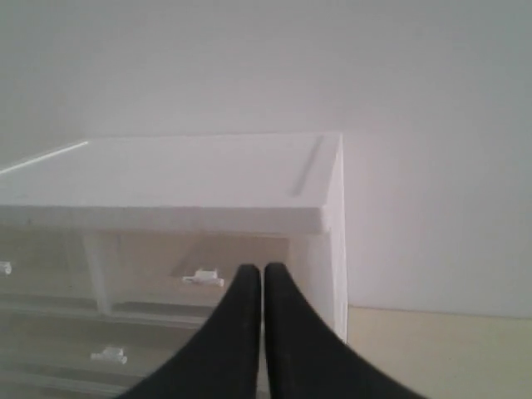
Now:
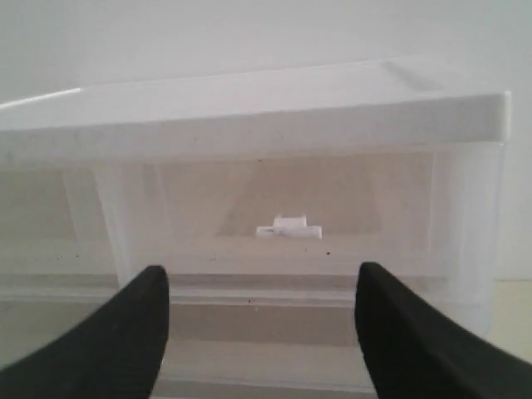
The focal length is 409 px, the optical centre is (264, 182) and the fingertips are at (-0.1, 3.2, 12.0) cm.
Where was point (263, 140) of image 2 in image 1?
[186, 224]
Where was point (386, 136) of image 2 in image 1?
[258, 228]
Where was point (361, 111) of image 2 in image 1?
[244, 211]
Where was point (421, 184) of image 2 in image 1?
[286, 255]
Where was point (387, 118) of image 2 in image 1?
[259, 217]
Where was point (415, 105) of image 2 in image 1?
[273, 210]
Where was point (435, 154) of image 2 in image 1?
[290, 238]
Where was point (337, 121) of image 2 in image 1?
[230, 216]
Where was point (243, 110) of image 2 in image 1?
[176, 203]
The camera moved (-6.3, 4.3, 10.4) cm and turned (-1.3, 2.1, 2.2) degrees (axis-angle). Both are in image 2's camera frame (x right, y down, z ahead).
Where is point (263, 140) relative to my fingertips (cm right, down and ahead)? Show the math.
Same point in image 1: (186, 224)
Lens distortion: small
Corrected for the turn = (186, 224) rotated by (1.3, -2.1, -2.2) degrees = (172, 218)
Disparity in x = 172 - 263 = -91 px
Pixels from centre = 172 - 264 = -92 px
Depth = (focal length * move right - pixels from centre * move ahead) / disparity = (409 * (-6.3) - (-92) * 10.4) / (-91) = (-2576.7 - (-956.8)) / (-91) = -1619.9 / (-91) = 17.8 cm
Right of the camera = (x - centre x) * depth / focal length = (263 - 264) * 17.8 / 409 = 0.0 cm
Down from the camera = (y - centre y) * depth / focal length = (140 - 182) * 17.8 / 409 = -1.8 cm
Offset = (right, down, depth) - fingertips = (0.0, -1.8, 17.8) - (-0.1, 3.2, 12.0) = (0.1, -5.0, 5.8) cm
Between the fingers? no
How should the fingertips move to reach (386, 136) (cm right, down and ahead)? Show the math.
Same point in image 1: (258, 228)
Lens distortion: small
Corrected for the turn = (258, 228) rotated by (1.3, -2.1, -2.2) degrees = (245, 219)
Disparity in x = 245 - 386 = -141 px
Pixels from centre = 245 - 264 = -19 px
Depth = (focal length * move right - pixels from centre * move ahead) / disparity = (409 * (-6.3) - (-19) * 10.4) / (-141) = (-2576.7 - (-197.6)) / (-141) = -2379.1 / (-141) = 16.9 cm
Right of the camera = (x - centre x) * depth / focal length = (386 - 264) * 16.9 / 409 = 5.0 cm
Down from the camera = (y - centre y) * depth / focal length = (136 - 182) * 16.9 / 409 = -1.9 cm
Offset = (right, down, depth) - fingertips = (5.0, -1.9, 16.9) - (-0.1, 3.2, 12.0) = (5.1, -5.1, 4.9) cm
Between the fingers? no
